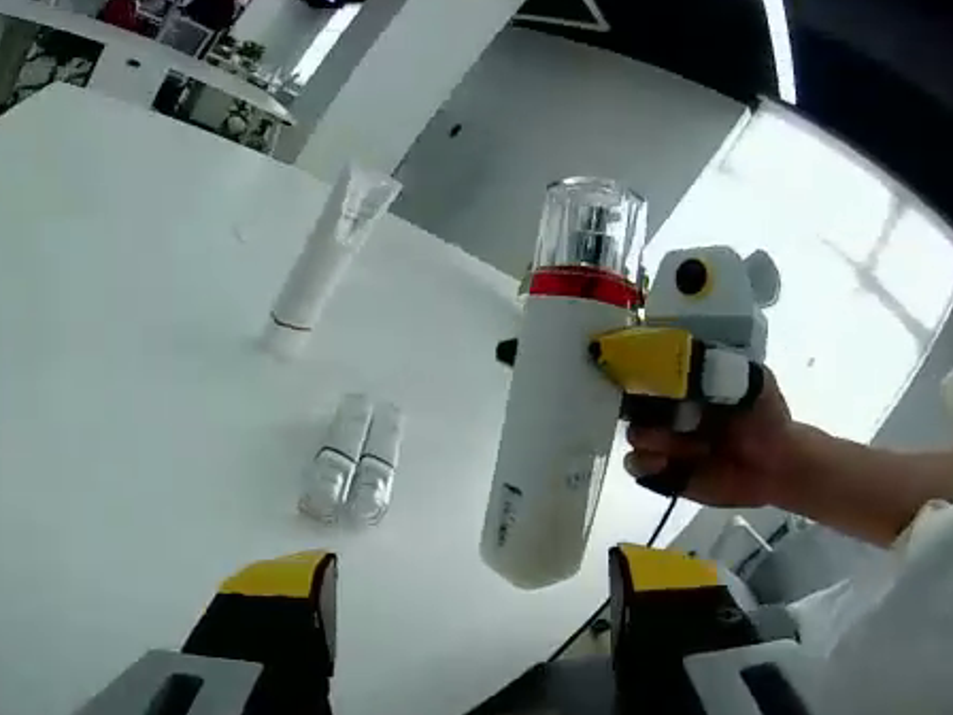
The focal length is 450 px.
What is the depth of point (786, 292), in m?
2.03
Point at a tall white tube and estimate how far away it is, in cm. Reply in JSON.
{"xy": [588, 252], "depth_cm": 16.5}
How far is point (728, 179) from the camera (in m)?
2.27
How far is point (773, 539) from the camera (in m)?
1.62
